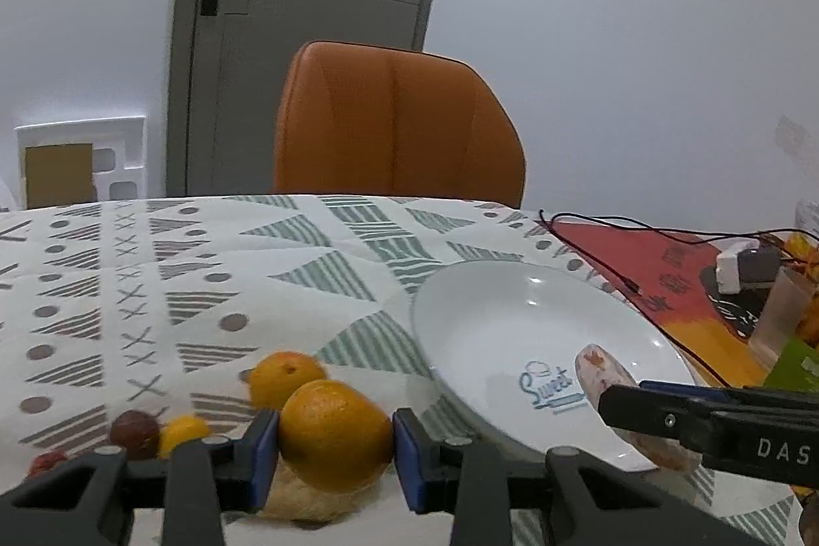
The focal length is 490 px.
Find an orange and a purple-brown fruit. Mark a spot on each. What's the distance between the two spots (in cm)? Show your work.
Orange: pixel (335, 438), depth ~ 13.0 cm
Purple-brown fruit: pixel (137, 432), depth ~ 20.7 cm
Difference across the image ~ 9.5 cm
Depth difference = 20.7 - 13.0 = 7.7 cm
Distance = sqrt(difference across the image**2 + depth difference**2) = sqrt(9.5**2 + 7.7**2) = 12.2 cm
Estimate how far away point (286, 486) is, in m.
0.203
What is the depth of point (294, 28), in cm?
144.2
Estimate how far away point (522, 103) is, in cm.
119.0
